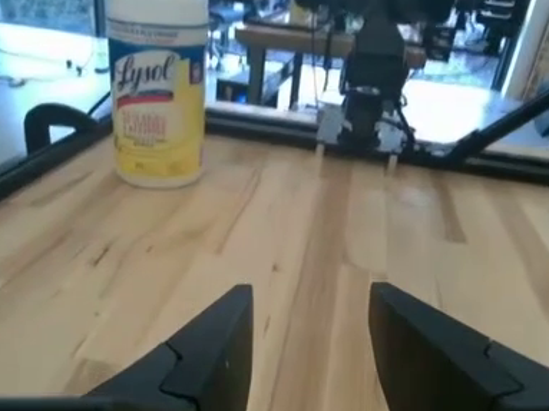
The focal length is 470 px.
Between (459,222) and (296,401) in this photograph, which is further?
(459,222)

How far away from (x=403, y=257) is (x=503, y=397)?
1.369 feet

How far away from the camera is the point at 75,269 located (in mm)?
394

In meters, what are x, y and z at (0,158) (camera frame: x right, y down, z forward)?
(-1.581, -0.273, 2.670)

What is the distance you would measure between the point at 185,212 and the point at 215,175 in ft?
0.343

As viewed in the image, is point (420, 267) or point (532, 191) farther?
point (532, 191)

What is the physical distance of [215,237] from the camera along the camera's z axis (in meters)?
0.463

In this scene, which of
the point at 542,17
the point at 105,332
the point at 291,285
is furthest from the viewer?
the point at 542,17

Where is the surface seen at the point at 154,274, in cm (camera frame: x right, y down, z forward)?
(-10.4, 5.9, 39.8)

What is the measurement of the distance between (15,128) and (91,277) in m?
3.183

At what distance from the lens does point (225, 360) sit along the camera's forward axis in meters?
0.070

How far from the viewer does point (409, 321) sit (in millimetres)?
83

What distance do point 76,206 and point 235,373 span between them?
0.459 metres

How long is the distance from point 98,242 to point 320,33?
1.628 m

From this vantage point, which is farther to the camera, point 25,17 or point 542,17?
point 25,17

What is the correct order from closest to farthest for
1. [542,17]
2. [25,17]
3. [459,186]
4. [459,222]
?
[459,222]
[459,186]
[542,17]
[25,17]

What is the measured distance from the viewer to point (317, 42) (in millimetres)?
1833

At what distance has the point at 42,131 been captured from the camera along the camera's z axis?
0.644 metres

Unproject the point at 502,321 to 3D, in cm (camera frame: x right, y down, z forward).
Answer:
(19.0, 9.7, 38.2)

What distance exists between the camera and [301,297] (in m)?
0.390

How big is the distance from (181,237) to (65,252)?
10.6 cm

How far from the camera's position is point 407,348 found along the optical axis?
8.3 cm

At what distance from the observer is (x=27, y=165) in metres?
0.537
